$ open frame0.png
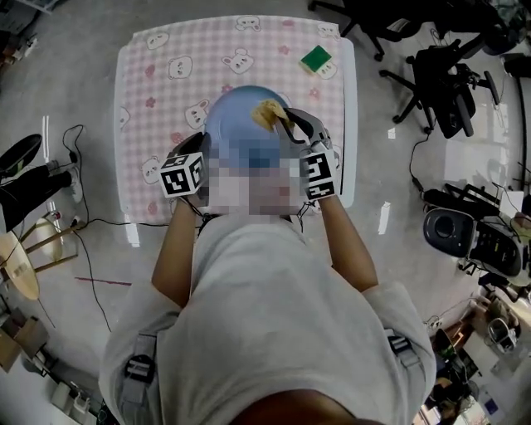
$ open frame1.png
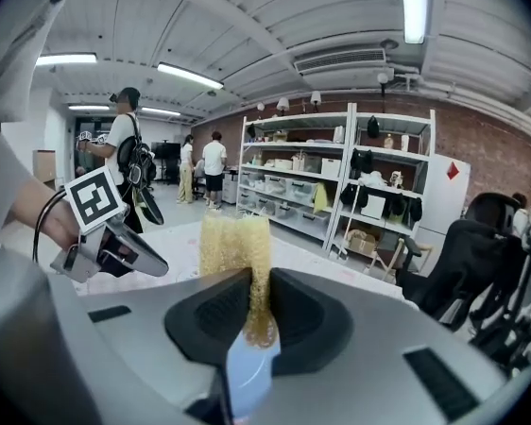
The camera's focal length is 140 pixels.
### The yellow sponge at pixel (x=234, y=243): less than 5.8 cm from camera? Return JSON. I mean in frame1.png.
{"estimate": false}

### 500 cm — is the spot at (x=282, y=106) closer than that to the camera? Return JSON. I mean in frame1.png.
{"estimate": true}

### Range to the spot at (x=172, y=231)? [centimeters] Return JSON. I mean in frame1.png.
{"estimate_cm": 47}

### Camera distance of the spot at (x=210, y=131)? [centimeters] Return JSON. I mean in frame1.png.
{"estimate_cm": 437}

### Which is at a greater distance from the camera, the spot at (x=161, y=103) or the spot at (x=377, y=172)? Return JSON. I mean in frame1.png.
{"estimate": "spot at (x=161, y=103)"}

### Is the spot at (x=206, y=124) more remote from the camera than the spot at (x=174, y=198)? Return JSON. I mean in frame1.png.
{"estimate": true}

